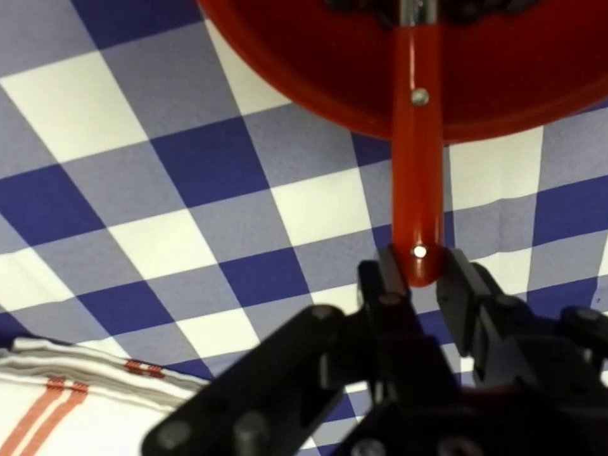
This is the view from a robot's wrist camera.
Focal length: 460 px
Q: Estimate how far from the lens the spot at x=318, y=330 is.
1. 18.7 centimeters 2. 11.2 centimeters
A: 2. 11.2 centimeters
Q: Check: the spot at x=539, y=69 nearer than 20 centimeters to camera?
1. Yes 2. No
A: 1. Yes
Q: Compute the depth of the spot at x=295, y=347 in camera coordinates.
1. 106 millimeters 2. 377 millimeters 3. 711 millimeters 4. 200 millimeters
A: 1. 106 millimeters
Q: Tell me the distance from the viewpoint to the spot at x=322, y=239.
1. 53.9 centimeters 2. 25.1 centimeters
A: 2. 25.1 centimeters
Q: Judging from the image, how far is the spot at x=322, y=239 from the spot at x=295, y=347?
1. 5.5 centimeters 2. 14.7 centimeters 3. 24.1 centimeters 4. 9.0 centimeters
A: 2. 14.7 centimeters
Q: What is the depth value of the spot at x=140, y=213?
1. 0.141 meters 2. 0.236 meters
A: 2. 0.236 meters
